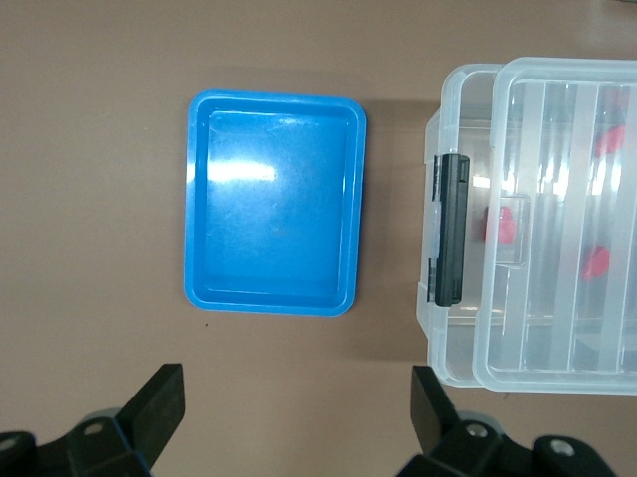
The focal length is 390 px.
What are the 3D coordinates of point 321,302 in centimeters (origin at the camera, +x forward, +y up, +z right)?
(60.9, -9.4, 0.1)

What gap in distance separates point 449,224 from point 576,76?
21.7cm

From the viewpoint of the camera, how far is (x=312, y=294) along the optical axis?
2.039ft

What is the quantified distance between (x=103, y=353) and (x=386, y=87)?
24.39 inches

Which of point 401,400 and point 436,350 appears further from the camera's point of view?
point 401,400

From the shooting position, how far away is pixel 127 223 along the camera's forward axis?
1.976ft

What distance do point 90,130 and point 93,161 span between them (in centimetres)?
4.7

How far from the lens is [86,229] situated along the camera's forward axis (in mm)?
602

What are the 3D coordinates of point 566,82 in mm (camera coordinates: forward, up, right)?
(437, 183, 280)

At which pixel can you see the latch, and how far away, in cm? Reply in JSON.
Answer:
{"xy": [450, 229], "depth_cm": 44.4}

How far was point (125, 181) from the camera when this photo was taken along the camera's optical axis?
596 mm

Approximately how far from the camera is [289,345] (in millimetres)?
628

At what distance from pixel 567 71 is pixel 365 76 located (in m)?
0.27

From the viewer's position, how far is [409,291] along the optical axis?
0.62 meters

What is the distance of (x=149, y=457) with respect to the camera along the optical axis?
0.12 metres

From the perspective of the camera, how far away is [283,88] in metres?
0.59

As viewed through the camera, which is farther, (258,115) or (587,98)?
(258,115)

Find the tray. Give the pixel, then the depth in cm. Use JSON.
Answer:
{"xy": [274, 204], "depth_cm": 60.5}

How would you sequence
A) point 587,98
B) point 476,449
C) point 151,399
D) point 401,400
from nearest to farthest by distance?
point 476,449 → point 151,399 → point 587,98 → point 401,400
